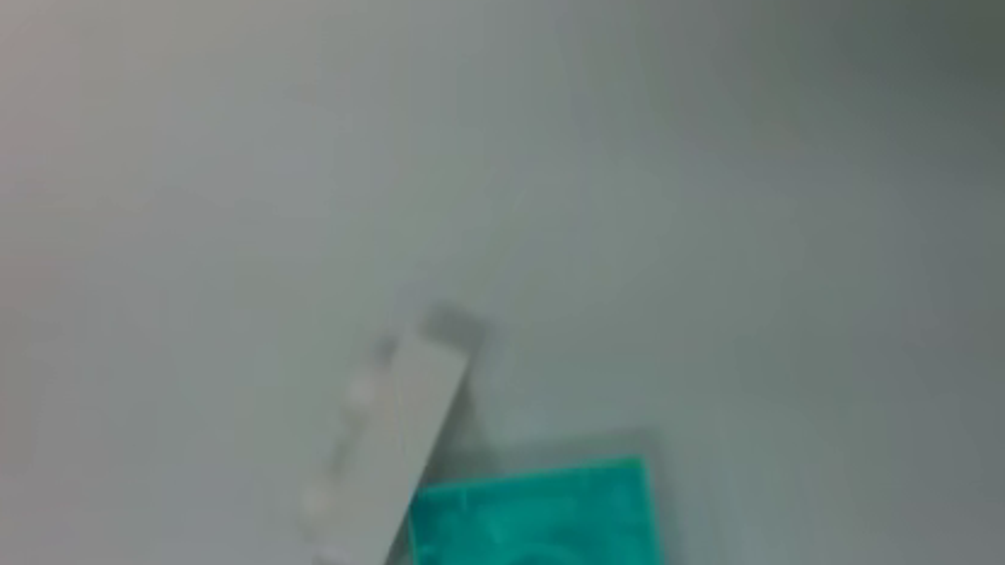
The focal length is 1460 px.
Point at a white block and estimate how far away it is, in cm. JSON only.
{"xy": [358, 510], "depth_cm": 18.4}
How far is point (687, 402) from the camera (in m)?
0.203
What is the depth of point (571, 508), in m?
0.191
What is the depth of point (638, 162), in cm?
21.1
